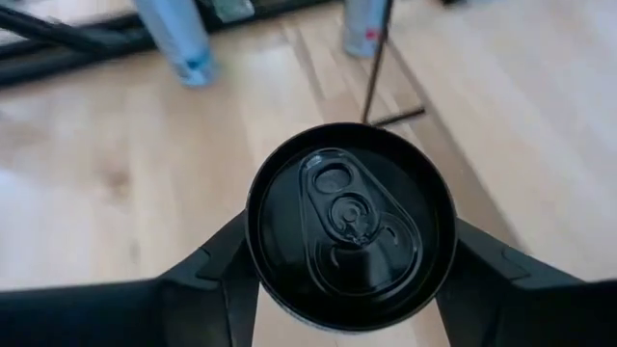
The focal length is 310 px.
1. For this image, determine the depth of the black-topped can near (349, 226). Answer in centimetres. Just the number.
8.4
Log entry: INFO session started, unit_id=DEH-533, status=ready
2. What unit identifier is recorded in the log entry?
DEH-533
3. Estimate how far from the lens the surface at (159, 293) is. Answer in centimetres. Just the number.
4.7
4. Range to the surface at (504, 198) in centimetres? Just the number.
18.8
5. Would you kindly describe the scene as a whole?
A can with a black lid and pull tab is positioned between two dark gripper jaws in the foreground. Behind it is a blurred, light wood-toned surface, with pale bluish cylindrical objects and dark bars near the upper edge.
6. What's the camera depth reading for the surface at (26, 237) in centimetres? Just the number.
34.0
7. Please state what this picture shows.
The picture shows a can with a black top and a pull tab held between the dark jaws of a gripper, above a pale wooden surface.
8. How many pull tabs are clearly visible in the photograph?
One pull tab is clearly visible.
